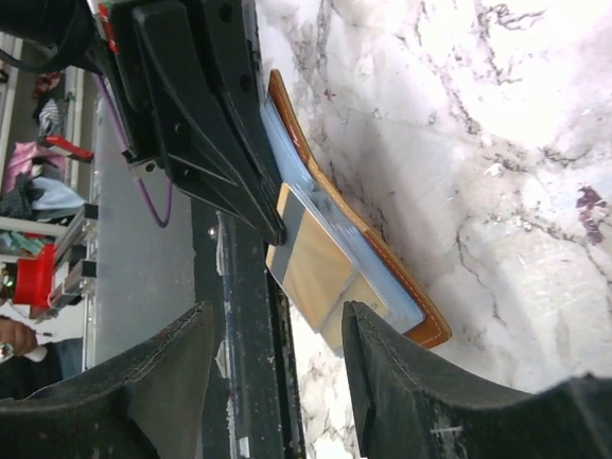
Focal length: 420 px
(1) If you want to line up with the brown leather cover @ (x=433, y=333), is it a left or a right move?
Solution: right
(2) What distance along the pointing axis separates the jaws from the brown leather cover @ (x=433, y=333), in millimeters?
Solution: 8
